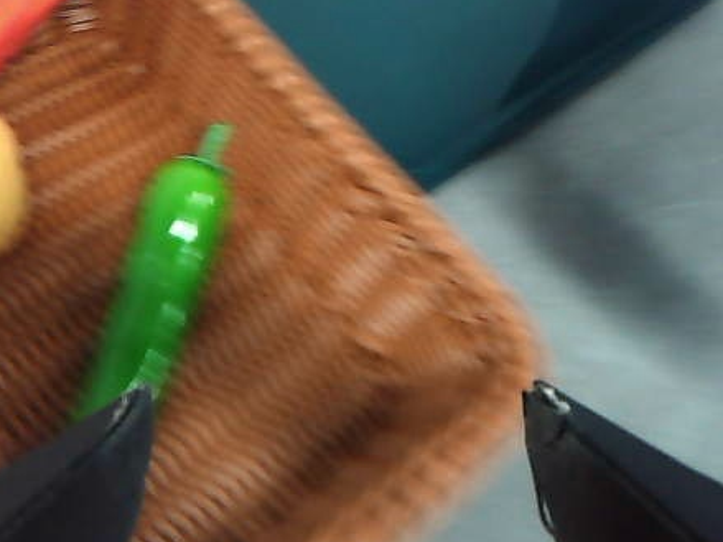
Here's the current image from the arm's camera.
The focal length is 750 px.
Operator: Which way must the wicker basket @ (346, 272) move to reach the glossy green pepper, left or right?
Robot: left
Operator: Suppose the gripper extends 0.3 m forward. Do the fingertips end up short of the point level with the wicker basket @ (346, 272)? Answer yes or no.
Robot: No
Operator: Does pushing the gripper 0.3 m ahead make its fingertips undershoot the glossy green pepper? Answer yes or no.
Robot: No
